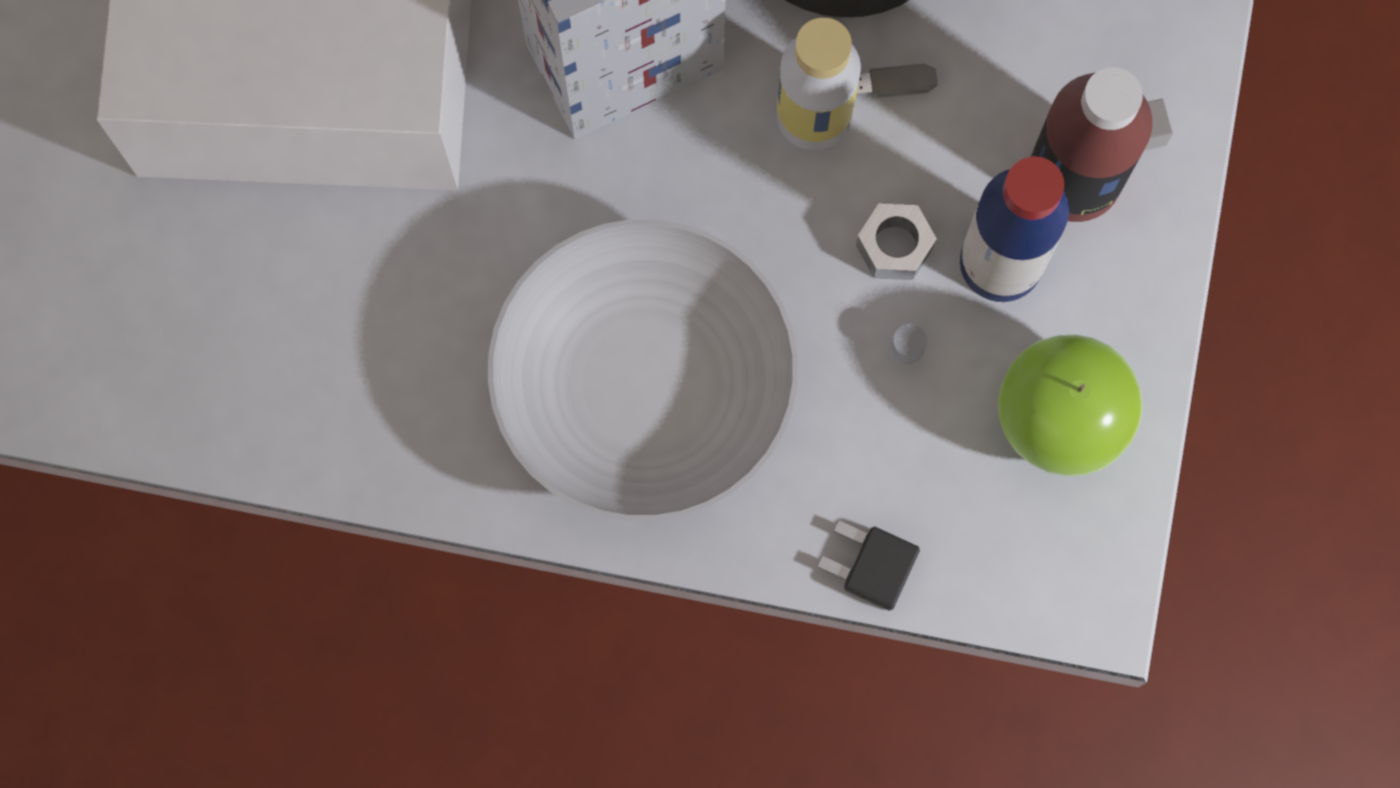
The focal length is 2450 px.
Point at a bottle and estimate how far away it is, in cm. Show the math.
Position in the image: (818, 85)
Endpoints: (779, 80), (857, 87)
Span in the image = √((857 - 779)² + (87 - 80)²) = 78 px
Actual span ≈ 4.3 cm
Depth = focal length × actual span / span in the image = 2450 × 4.3 / 78 = 135.1 cm
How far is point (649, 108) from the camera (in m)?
1.423
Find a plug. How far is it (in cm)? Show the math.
Position in the image: (875, 565)
Endpoints: (852, 593), (881, 529)
Span in the image = √((881 - 852)² + (593 - 529)²) = 70 px
Actual span ≈ 3.9 cm
Depth = focal length × actual span / span in the image = 2450 × 3.9 / 70 = 136.5 cm
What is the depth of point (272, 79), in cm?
132.2
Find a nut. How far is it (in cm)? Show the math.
Position in the image: (905, 221)
Endpoints: (857, 240), (934, 243)
Span in the image = √((934 - 857)² + (243 - 240)²) = 77 px
Actual span ≈ 4.3 cm
Depth = focal length × actual span / span in the image = 2450 × 4.3 / 77 = 136.8 cm
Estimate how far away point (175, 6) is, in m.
1.331
